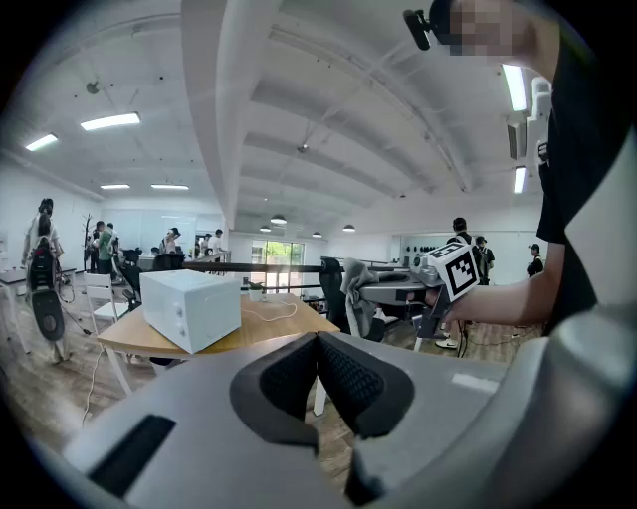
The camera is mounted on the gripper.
(1) From the point near [356, 284], how far is the point at [386, 220], in meters?
Solution: 6.5
(2) From this vantage point, how far off is the point at [386, 220], in meters?
Solution: 5.9
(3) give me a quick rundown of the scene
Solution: It's a large white-walled indoor space with ceiling lights, a wood-look floor and several people in the background. In front is a wooden-topped table with a white box-shaped appliance on it. On the right, a person in a dark top is holding a device with a black-and-white square marker.
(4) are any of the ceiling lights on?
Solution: Yes, several are lit.
(5) Distance of the point at [365, 141] from the lens, in meters?
Solution: 2.7
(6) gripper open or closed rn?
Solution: It looks closed, with the fingertips together.
